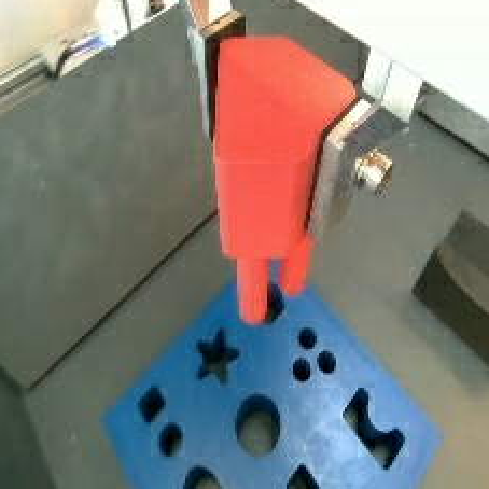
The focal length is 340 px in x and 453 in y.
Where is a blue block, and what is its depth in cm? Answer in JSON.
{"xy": [350, 436], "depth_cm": 31.1}
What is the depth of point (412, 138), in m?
0.554
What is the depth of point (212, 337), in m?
0.362
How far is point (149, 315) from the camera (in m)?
0.434
